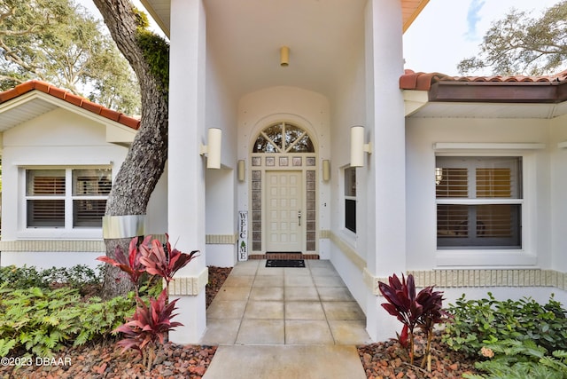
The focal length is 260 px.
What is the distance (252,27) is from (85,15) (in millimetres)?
12796

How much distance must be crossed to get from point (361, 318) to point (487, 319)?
1.52 metres

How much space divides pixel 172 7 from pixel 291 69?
298 centimetres

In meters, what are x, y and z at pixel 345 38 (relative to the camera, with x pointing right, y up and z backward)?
(1.05, 2.58, -4.42)

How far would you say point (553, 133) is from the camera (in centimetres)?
352

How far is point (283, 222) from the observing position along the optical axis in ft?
24.0

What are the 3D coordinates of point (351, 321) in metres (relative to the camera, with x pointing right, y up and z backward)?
(0.97, -1.89, -3.70)

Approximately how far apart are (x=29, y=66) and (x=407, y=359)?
1657 centimetres

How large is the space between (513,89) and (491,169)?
128 centimetres

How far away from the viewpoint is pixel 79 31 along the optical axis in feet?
38.7

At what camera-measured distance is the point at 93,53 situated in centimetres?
1295

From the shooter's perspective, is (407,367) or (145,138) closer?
(407,367)

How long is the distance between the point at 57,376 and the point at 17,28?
13.7 meters

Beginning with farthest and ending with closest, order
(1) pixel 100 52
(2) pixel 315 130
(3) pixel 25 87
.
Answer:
(1) pixel 100 52 → (2) pixel 315 130 → (3) pixel 25 87

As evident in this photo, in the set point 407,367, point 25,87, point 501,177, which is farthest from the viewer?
point 25,87

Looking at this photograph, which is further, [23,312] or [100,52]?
[100,52]

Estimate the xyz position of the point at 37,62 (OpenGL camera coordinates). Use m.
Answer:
(-10.92, 5.63, -11.47)

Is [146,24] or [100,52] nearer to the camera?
[146,24]

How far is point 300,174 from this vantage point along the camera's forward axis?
7.30 metres

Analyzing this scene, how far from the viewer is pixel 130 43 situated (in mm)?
3904

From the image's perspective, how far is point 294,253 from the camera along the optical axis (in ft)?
23.7

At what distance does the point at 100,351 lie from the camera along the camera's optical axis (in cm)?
300

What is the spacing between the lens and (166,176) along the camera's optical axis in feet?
18.1
